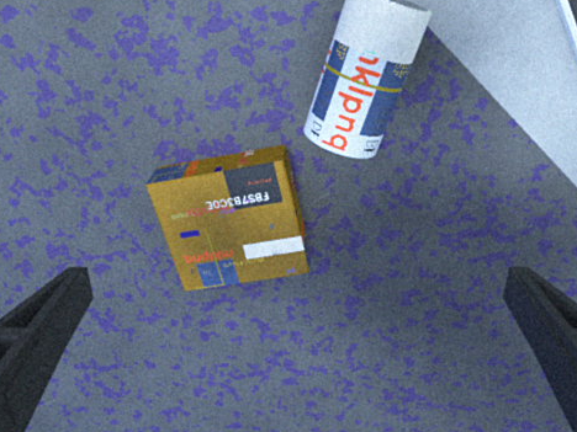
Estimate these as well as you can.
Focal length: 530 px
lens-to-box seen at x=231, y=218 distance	0.25 m
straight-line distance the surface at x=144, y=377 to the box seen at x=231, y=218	0.14 m
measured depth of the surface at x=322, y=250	0.28 m
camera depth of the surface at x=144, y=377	0.33 m
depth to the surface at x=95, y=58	0.24 m
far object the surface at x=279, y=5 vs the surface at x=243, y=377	the surface at x=243, y=377
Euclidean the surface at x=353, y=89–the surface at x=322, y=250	0.10 m
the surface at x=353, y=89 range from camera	0.20 m
